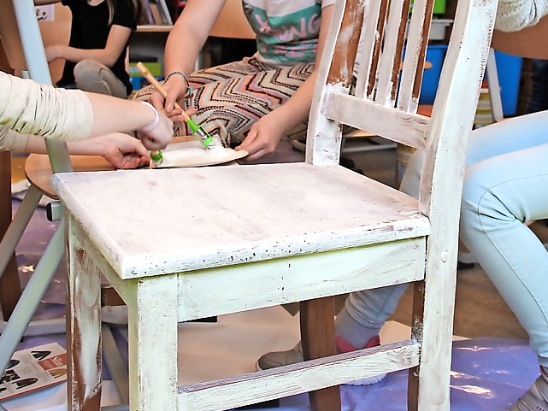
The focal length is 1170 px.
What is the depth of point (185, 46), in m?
2.596
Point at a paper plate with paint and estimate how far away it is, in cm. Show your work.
Pixel: (195, 155)
Edges: (150, 160), (248, 154)
Span in the image = sqrt((248 - 150)^2 + (160 - 154)^2) = 98 px
Physical span ≈ 17.2 cm
Distance from the camera = focal length * physical span / span in the image = 1170 * 17.2 / 98 = 205.3 cm
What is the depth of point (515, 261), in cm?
191.7
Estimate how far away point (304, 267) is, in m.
1.641
